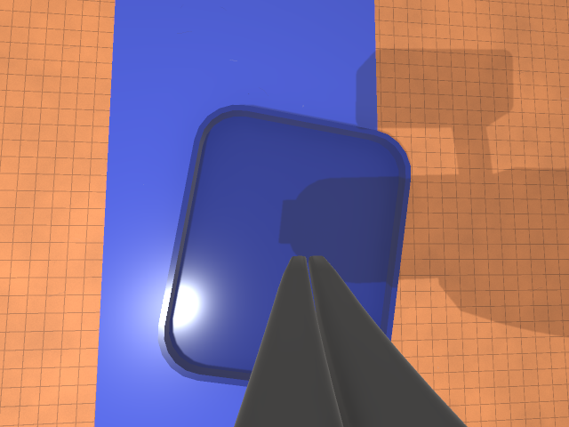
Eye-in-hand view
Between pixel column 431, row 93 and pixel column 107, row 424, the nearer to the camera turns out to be pixel column 107, row 424.
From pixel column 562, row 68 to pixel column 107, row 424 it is 47 centimeters.
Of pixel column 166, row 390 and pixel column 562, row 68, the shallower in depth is pixel column 166, row 390.
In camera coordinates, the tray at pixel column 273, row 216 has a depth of 23 centimeters.
